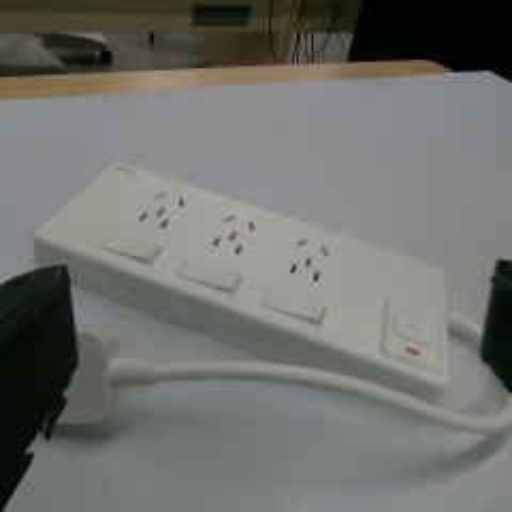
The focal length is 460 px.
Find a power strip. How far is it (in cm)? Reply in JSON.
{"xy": [304, 295], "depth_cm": 23.3}
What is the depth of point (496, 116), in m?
0.541
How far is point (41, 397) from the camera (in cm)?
7.7
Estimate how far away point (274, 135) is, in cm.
41.3
